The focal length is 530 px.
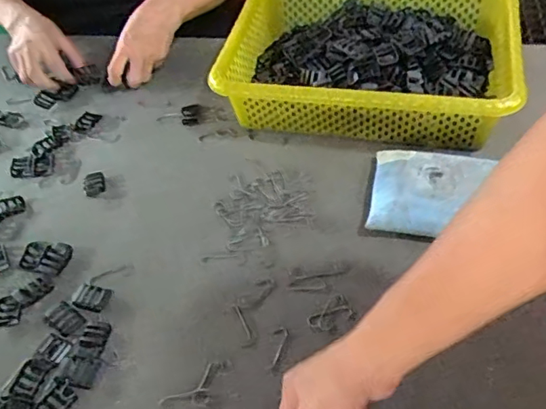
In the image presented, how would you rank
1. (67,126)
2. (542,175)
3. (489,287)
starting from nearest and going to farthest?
(542,175) → (489,287) → (67,126)

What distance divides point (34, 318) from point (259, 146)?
0.323 metres

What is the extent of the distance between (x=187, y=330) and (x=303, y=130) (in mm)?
290

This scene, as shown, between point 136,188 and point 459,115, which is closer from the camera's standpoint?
point 459,115

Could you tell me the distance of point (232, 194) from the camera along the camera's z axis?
618 millimetres

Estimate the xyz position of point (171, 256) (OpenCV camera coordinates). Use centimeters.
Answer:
(-10.7, 5.6, 56.4)

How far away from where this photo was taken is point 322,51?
26.70 inches

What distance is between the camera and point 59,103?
737 mm

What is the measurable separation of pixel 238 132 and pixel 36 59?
301 mm

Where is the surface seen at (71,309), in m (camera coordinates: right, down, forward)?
(-0.203, 0.106, 0.535)

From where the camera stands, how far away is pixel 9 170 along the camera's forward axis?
26.84 inches

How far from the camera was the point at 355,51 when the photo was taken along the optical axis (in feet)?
2.171

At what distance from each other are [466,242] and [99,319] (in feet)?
1.194

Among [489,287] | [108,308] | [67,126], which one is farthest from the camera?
[67,126]

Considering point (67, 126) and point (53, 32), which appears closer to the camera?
point (67, 126)

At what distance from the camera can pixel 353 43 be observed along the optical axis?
0.680m

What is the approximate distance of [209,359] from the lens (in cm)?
49.3

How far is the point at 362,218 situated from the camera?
0.573 metres

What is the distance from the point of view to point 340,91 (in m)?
0.591

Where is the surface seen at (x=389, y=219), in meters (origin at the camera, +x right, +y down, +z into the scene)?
(0.120, 0.015, 0.546)

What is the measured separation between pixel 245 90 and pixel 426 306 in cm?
36.6

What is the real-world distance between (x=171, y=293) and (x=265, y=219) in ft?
0.432

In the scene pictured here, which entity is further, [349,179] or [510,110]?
[349,179]
